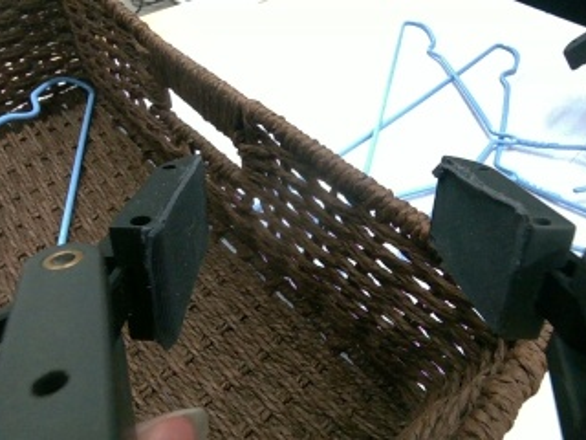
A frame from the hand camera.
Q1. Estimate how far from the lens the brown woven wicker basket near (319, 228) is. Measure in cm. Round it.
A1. It's roughly 18 centimeters from the lens.

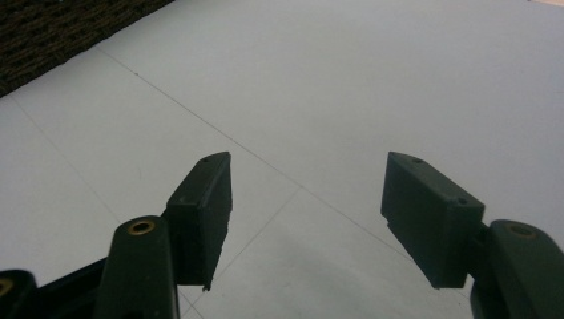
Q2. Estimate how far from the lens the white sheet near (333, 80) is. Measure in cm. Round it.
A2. It's roughly 24 centimeters from the lens.

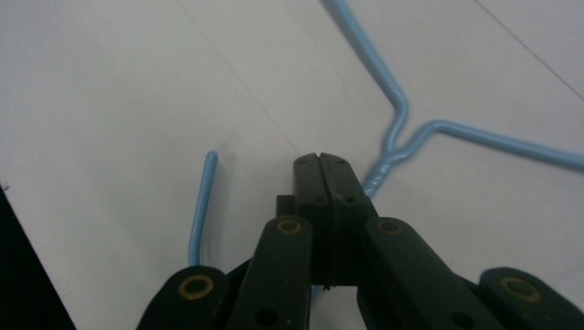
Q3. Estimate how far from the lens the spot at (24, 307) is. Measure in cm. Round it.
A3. It's roughly 12 centimeters from the lens.

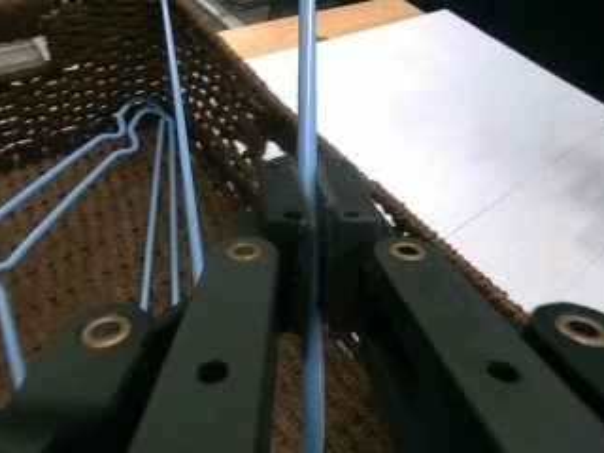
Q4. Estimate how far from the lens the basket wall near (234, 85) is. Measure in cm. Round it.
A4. It's roughly 27 centimeters from the lens.

